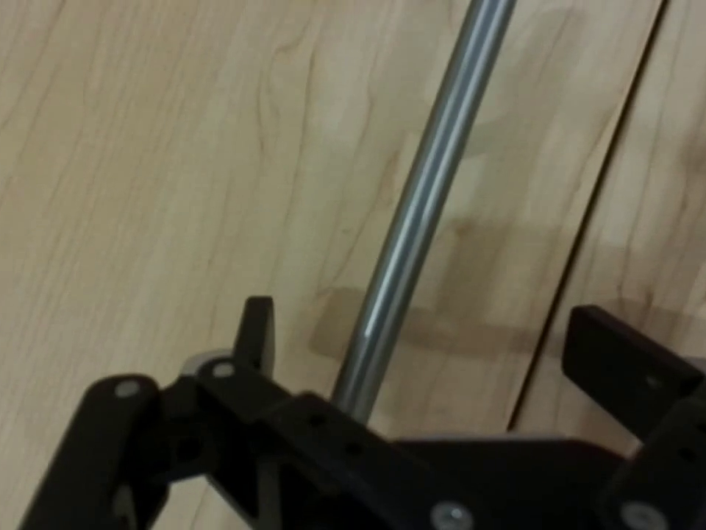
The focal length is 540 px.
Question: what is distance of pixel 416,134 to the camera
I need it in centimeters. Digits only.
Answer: 17.6

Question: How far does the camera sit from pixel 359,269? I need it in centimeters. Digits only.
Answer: 17.4

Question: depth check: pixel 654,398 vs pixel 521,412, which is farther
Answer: pixel 521,412

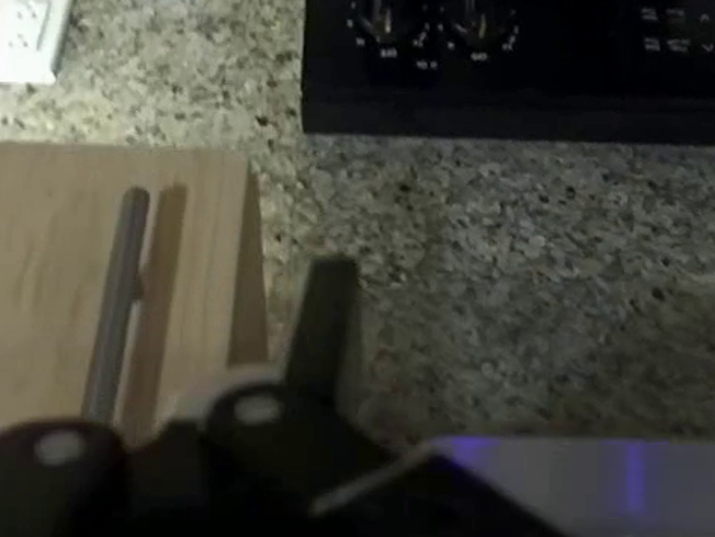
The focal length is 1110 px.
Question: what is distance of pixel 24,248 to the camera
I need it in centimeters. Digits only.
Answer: 51.3

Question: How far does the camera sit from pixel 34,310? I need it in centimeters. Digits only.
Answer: 49.5

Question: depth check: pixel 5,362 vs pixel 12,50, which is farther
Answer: pixel 12,50

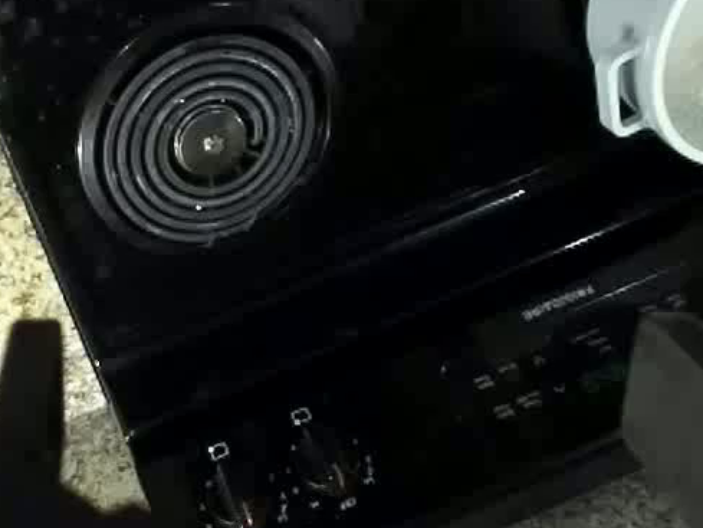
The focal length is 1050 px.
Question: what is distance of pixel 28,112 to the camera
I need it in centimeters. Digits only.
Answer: 80.6

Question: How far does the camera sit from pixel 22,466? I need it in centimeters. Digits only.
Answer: 10.9

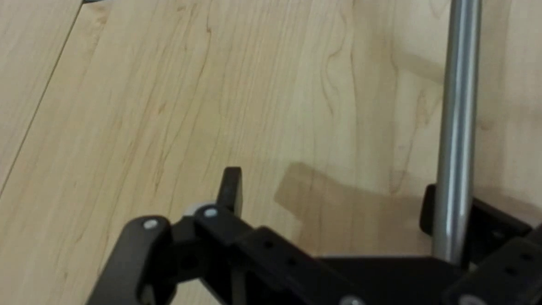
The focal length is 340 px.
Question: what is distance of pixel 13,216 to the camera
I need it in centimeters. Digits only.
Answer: 28.1

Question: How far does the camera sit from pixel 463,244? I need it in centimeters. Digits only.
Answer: 13.0

